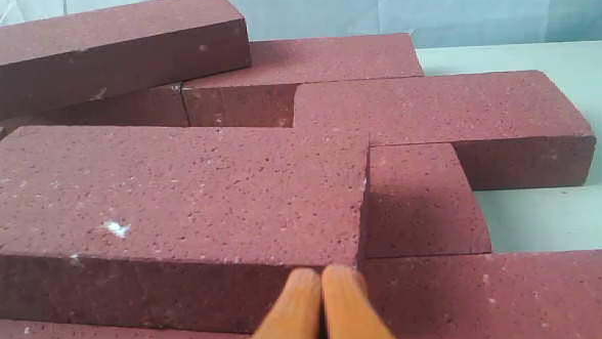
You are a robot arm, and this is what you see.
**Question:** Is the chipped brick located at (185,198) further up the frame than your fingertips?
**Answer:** Yes.

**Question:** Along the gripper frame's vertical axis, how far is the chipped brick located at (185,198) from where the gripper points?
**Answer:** Down: 3.4 cm.

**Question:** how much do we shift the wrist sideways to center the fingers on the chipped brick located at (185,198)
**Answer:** Left: 7.1 cm.

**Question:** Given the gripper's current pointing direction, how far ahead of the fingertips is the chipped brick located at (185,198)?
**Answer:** Approx. 14.4 cm.

